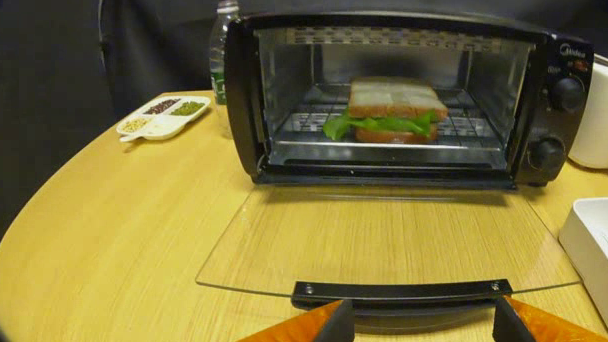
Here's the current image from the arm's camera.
am i right that the divided dish at (163,116) is further from camera than the door handle at (401,293)
Yes or no?

yes

What's the depth of the spot at (466,191) in this frame in millimetres?

287 mm

How far is the spot at (571,306) from where the picture was taken in millimetres?

150 mm

